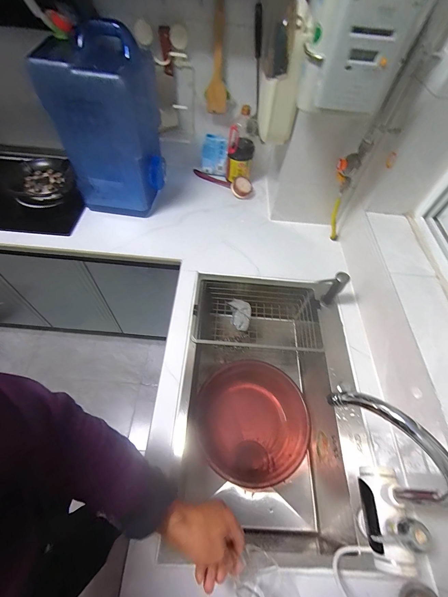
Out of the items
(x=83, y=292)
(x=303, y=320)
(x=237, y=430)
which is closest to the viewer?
(x=237, y=430)

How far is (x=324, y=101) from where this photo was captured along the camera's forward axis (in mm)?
543

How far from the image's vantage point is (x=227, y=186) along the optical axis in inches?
42.91

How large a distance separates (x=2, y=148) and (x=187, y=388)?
128.4 cm

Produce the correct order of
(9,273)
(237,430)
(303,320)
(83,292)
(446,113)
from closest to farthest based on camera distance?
(446,113), (237,430), (303,320), (9,273), (83,292)

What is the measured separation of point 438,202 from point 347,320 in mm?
409

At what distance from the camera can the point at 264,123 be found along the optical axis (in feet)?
2.46

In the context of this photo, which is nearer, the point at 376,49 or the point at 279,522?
the point at 376,49

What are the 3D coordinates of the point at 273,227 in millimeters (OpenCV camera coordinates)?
(187, -270, 1008)

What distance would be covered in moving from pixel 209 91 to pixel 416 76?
2.023ft

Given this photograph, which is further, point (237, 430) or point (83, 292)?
point (83, 292)

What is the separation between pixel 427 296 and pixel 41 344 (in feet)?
5.84

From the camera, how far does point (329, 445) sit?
0.64m

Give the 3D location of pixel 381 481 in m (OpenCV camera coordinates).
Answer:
(0.284, 0.329, 0.475)

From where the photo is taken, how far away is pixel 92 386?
4.628 ft

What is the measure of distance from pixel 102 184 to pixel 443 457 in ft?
3.90

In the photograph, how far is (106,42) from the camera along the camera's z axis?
690 mm

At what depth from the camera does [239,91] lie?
93.8 cm

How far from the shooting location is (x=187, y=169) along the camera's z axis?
109.1cm

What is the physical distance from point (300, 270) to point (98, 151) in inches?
32.40

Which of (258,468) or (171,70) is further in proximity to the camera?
(171,70)

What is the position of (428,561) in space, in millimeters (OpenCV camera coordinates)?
(366, 472, 474)

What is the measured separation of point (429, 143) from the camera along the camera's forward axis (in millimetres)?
658
